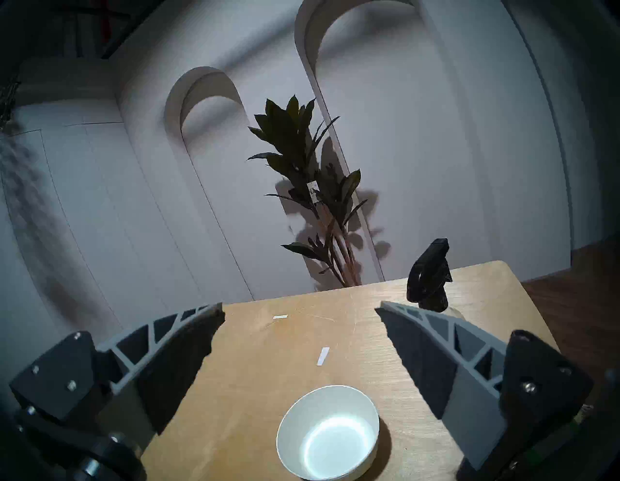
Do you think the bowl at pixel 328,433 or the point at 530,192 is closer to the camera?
the bowl at pixel 328,433

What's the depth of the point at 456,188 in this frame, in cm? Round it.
about 146 centimeters

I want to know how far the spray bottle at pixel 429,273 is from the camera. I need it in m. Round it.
about 0.23 meters

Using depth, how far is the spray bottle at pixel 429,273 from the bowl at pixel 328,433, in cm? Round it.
about 23 centimeters

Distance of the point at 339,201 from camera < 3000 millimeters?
yes

